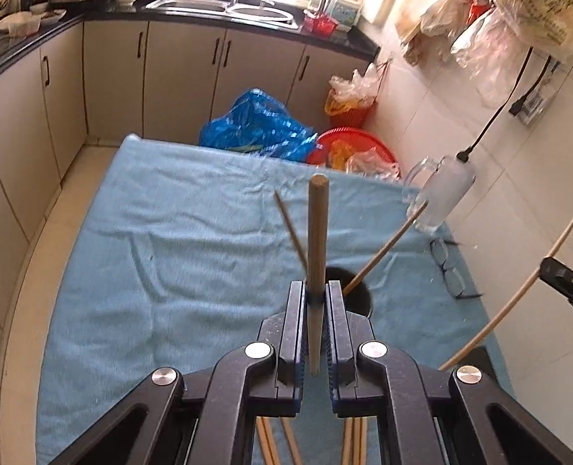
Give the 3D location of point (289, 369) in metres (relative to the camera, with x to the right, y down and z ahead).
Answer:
(0.000, 0.038, 0.078)

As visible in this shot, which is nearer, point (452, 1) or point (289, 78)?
point (452, 1)

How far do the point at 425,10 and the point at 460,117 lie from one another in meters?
0.402

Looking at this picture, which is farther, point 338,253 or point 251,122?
point 251,122

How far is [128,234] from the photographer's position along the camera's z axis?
1.309 ft

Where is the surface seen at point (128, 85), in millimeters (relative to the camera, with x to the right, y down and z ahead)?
(-799, -696, 1227)

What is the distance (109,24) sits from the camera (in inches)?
37.72

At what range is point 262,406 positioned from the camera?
0.233 ft

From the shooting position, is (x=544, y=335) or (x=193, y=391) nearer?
(x=193, y=391)

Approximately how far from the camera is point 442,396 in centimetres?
6.3

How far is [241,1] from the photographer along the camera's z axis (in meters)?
1.339

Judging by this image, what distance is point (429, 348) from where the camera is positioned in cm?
41.0

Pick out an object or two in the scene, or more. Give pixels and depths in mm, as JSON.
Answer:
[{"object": "dark holder", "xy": [361, 302], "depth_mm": 332}, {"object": "blue-clothed desk", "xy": [160, 278], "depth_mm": 377}, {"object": "chopstick", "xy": [317, 258], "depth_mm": 112}]

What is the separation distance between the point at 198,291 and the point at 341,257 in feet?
0.763

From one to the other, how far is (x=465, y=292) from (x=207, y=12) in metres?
1.441

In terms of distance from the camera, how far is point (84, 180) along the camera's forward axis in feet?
4.244

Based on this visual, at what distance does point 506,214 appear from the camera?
0.578 meters

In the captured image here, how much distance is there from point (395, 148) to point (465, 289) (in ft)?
2.327
